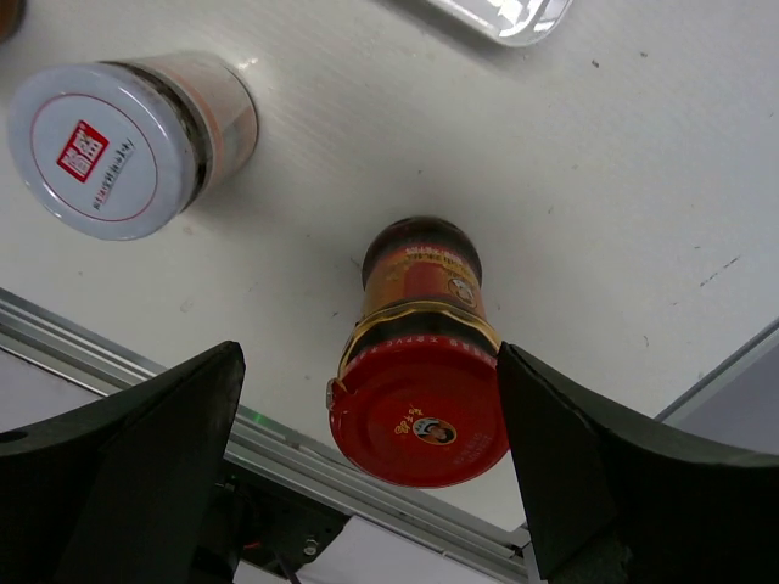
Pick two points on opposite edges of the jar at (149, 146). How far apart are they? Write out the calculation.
True size ≈ 10.3 cm
Opposite edges: (15, 161), (257, 135)
Apparent size = √((257 - 15)² + (161 - 135)²) = 243 px
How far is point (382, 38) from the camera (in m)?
0.226
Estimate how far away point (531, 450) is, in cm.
11.5
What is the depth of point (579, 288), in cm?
28.6
